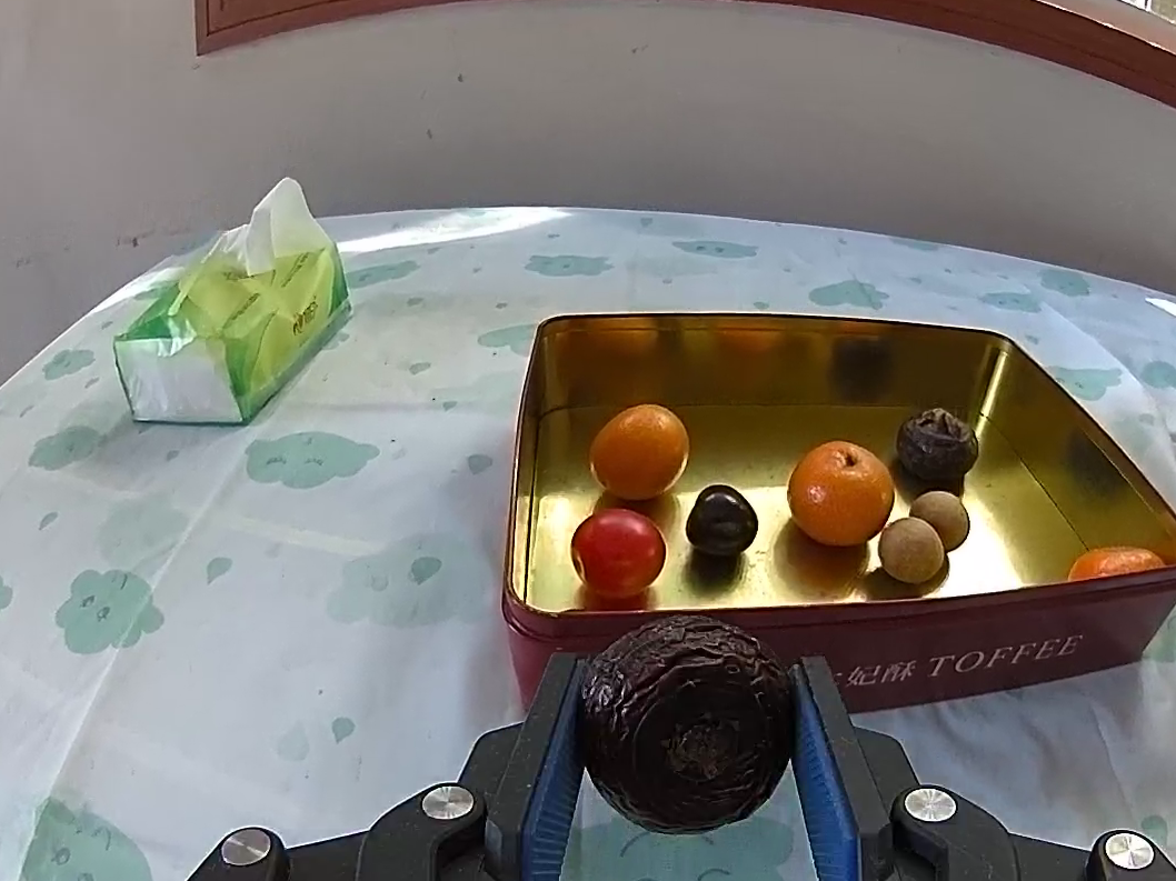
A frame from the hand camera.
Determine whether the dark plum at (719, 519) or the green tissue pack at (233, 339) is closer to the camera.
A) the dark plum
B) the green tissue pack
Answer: A) the dark plum
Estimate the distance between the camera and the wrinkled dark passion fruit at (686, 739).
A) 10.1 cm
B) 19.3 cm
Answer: A) 10.1 cm
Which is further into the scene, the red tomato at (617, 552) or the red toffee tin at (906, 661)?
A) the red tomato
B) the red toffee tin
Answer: A) the red tomato
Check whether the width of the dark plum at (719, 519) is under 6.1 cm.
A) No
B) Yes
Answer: B) Yes
